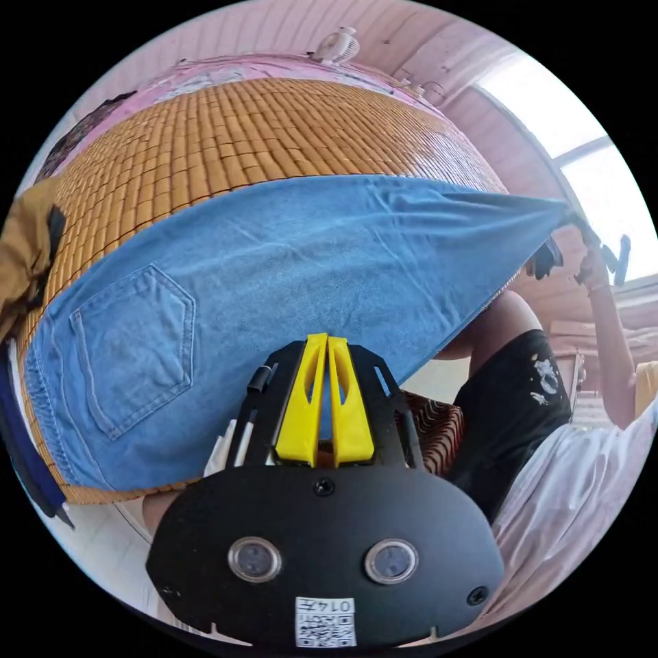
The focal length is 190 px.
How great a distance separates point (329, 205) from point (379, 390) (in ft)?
0.66

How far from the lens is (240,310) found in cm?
14.2

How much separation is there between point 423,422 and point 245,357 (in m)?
0.30

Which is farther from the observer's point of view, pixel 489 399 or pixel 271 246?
pixel 489 399

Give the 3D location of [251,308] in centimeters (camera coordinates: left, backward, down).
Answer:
(6.5, -14.7, -2.2)

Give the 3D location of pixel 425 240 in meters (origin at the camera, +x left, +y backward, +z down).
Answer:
(-0.127, -0.227, -0.129)

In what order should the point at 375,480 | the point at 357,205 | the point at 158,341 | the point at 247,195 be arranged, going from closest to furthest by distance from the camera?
1. the point at 375,480
2. the point at 158,341
3. the point at 247,195
4. the point at 357,205

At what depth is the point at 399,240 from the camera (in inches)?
8.26

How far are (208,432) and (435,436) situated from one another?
0.30m

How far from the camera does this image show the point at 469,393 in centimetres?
29.7

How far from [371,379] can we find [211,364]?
116 millimetres

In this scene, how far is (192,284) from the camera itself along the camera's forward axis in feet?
0.42

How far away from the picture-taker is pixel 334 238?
0.18 metres

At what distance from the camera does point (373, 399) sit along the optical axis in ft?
0.26

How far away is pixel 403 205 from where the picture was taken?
225mm

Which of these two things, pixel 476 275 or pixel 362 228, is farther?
pixel 476 275

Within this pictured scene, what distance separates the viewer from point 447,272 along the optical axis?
0.760 feet

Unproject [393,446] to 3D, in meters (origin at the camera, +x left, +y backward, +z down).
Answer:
(-0.022, -0.061, 0.040)

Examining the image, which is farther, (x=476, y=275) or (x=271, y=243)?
(x=476, y=275)

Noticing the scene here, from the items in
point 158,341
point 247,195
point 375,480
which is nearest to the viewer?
point 375,480

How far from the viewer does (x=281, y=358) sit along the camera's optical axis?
99 mm

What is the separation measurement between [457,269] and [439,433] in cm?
25.2

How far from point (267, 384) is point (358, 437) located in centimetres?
4.7
